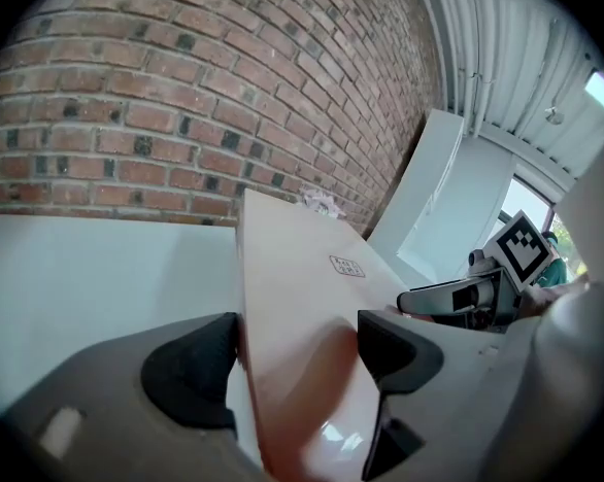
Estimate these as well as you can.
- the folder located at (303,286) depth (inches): 4.4
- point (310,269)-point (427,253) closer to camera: point (310,269)
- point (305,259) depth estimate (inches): 5.2
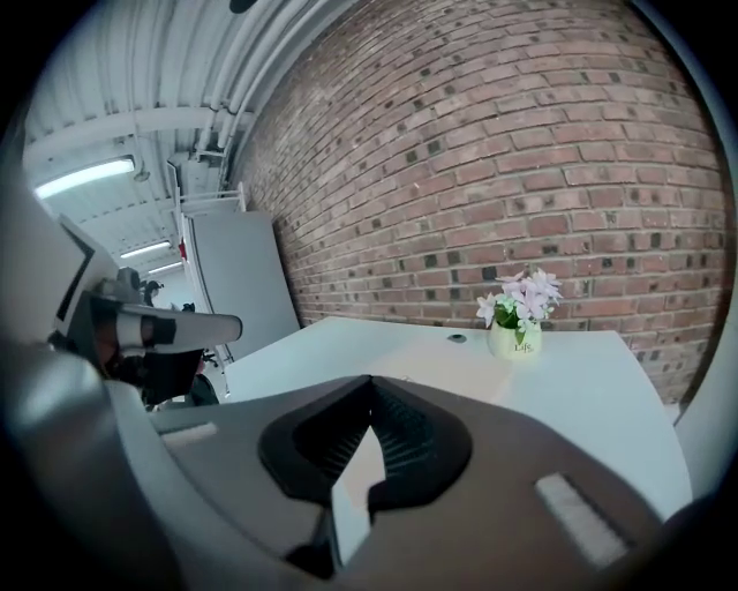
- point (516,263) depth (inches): 15.5
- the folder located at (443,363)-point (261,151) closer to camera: folder located at (443,363)
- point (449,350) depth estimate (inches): 17.2
